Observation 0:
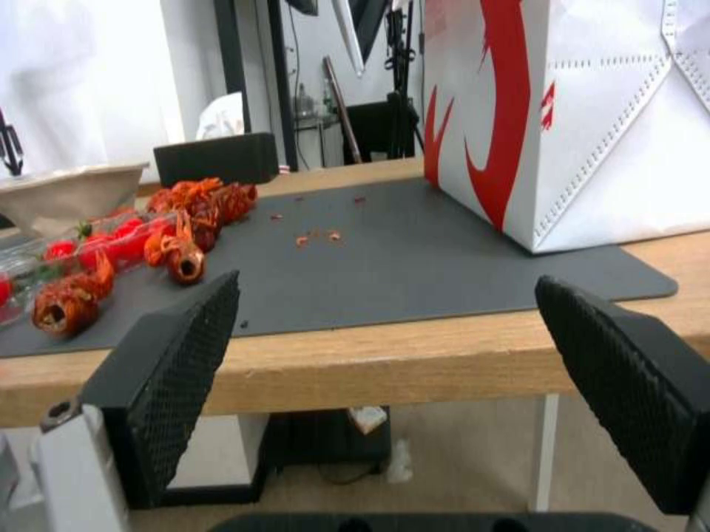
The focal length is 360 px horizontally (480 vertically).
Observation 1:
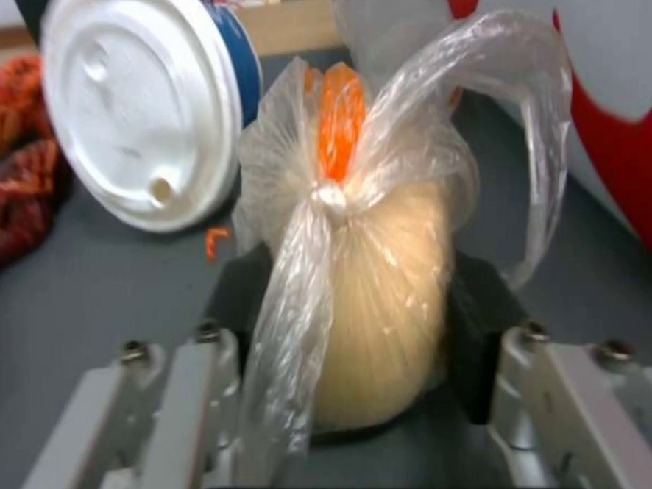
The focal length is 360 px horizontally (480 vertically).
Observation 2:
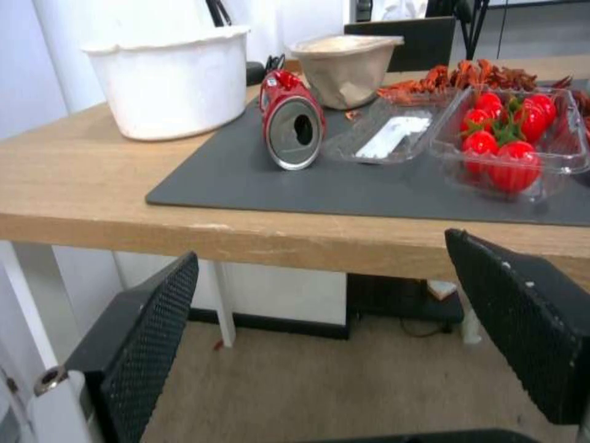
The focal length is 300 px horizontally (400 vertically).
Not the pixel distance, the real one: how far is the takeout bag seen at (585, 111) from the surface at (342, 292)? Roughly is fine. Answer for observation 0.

0.19 m

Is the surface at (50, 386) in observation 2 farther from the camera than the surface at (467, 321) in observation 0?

No

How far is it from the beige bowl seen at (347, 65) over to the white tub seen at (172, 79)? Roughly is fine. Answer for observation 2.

0.22 m

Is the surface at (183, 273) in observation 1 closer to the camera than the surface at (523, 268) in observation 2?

No

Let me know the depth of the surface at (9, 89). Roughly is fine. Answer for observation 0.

0.84 m

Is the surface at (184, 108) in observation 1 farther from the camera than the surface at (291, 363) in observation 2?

No

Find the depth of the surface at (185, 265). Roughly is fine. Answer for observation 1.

0.19 m

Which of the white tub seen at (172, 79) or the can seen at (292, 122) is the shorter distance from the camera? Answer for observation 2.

The can

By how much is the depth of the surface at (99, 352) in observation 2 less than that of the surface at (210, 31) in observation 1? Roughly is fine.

0.09 m

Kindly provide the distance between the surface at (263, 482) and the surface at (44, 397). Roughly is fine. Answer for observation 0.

1.05 m

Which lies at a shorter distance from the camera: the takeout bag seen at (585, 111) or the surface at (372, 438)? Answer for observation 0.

The takeout bag seen at (585, 111)

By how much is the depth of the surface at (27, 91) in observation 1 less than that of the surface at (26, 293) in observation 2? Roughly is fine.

0.18 m

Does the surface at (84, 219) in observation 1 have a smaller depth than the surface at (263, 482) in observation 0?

Yes

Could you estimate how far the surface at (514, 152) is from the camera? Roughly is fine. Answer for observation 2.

0.22 m

